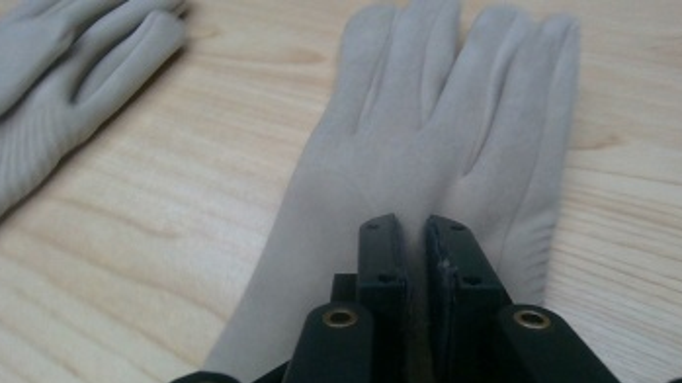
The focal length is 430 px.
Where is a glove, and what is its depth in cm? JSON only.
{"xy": [440, 139], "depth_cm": 13.1}
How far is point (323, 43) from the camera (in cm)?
17.9
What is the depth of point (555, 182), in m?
0.120
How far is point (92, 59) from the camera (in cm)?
15.0
